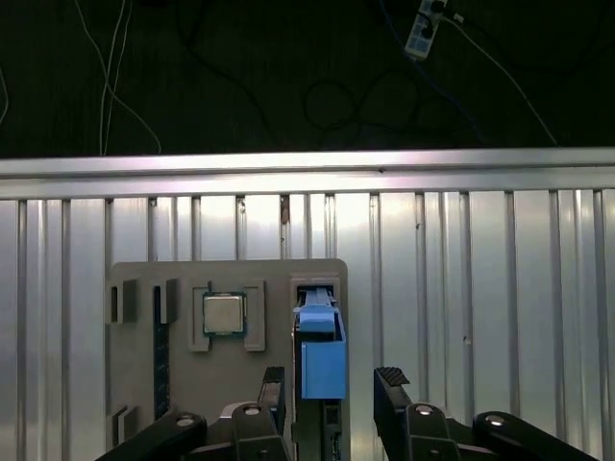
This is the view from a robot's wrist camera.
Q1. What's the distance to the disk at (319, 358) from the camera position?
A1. 18 cm

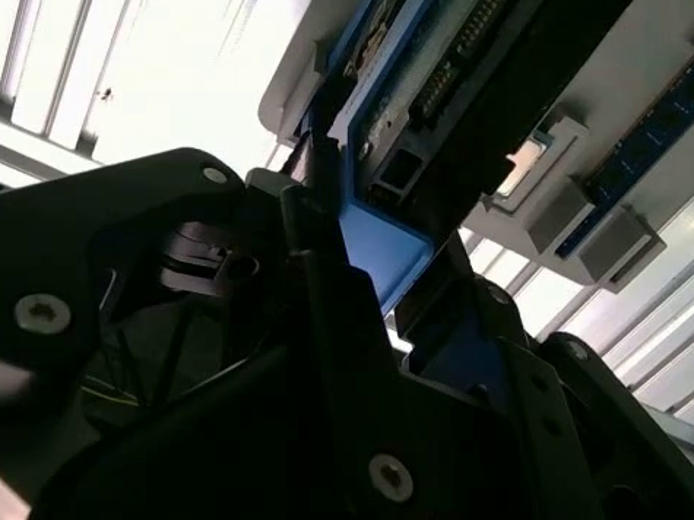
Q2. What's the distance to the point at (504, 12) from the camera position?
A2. 11 cm

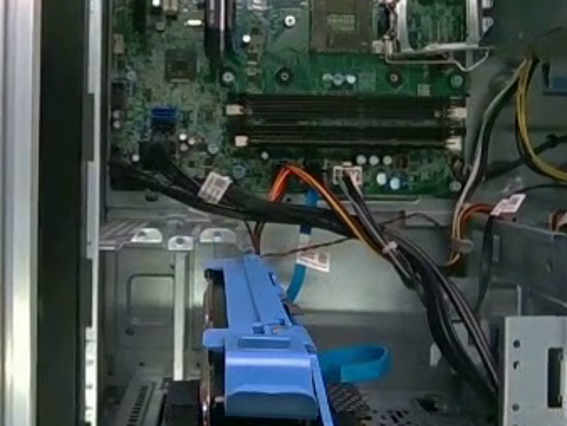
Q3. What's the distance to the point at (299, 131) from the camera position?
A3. 45 cm

